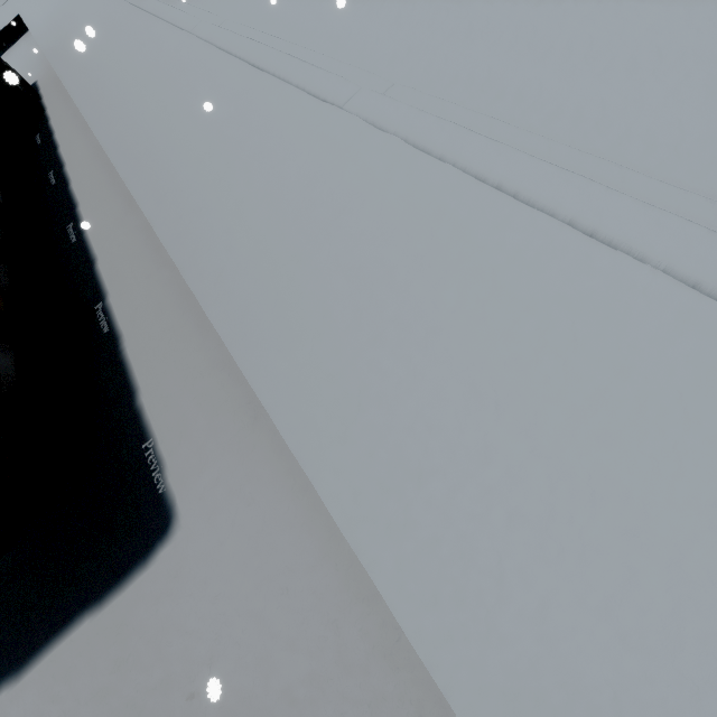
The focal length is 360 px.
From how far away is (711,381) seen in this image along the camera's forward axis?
6.10 ft

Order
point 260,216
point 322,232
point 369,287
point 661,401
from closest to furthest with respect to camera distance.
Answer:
point 661,401, point 369,287, point 322,232, point 260,216

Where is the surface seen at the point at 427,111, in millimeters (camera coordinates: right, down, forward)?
(714, -2561, 3717)

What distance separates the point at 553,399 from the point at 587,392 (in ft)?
0.58

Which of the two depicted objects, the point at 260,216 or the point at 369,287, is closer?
the point at 369,287

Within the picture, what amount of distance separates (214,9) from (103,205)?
488 centimetres

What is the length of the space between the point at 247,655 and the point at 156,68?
8789 millimetres

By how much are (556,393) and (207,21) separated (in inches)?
366

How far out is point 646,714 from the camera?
1505 mm

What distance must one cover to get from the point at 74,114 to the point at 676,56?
1149 centimetres

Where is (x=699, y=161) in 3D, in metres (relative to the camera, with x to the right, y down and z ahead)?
(2.46, -1.42, 2.59)

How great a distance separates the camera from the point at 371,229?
3102 millimetres

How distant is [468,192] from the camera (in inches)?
113

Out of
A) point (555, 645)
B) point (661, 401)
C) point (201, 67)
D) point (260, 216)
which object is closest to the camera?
point (555, 645)

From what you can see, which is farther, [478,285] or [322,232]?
[322,232]

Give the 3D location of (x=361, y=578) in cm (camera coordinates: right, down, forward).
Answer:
(2, 155, 252)

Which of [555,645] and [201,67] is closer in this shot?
[555,645]

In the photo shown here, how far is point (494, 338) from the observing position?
7.70 ft

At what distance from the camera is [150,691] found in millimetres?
2746

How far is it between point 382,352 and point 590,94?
9.79 ft

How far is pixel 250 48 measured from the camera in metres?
5.29

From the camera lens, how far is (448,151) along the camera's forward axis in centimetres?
307

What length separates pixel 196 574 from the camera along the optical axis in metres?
2.97
